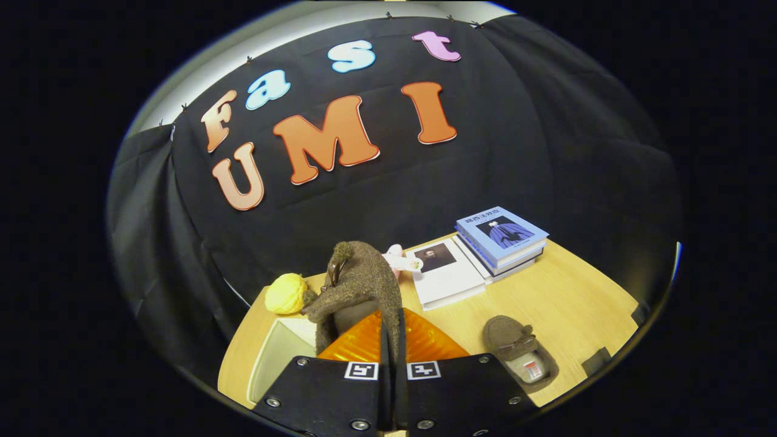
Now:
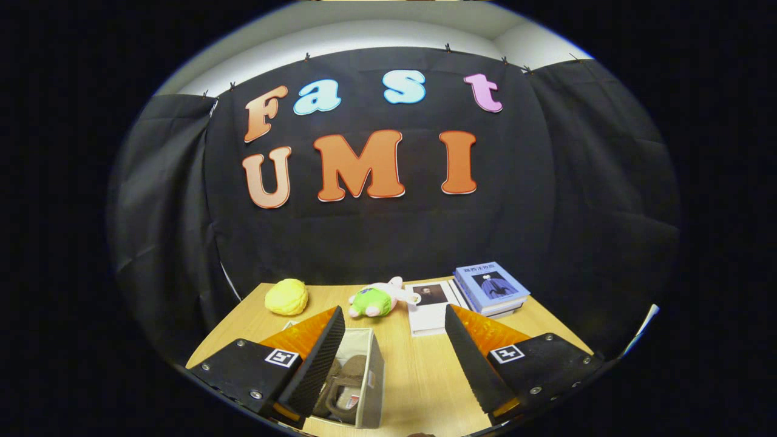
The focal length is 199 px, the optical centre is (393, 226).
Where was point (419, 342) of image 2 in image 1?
[432, 316]
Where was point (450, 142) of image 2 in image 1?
[415, 94]
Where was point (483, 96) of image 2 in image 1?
[437, 49]
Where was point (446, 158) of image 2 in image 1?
[415, 109]
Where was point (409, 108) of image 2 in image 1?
[362, 73]
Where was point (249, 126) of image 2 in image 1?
[209, 136]
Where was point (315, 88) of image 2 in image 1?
[263, 82]
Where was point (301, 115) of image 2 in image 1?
[254, 109]
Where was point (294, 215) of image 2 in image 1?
[275, 208]
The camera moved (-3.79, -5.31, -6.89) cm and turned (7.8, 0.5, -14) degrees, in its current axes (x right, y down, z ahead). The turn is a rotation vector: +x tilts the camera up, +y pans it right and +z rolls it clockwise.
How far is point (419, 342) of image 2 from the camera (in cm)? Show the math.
In image 1: (432, 316)
Lens distortion: too large to triangulate
Depth ~ 43.6 cm
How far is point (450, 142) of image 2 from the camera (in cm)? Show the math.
In image 1: (415, 94)
Lens distortion: too large to triangulate
Depth ~ 73.4 cm
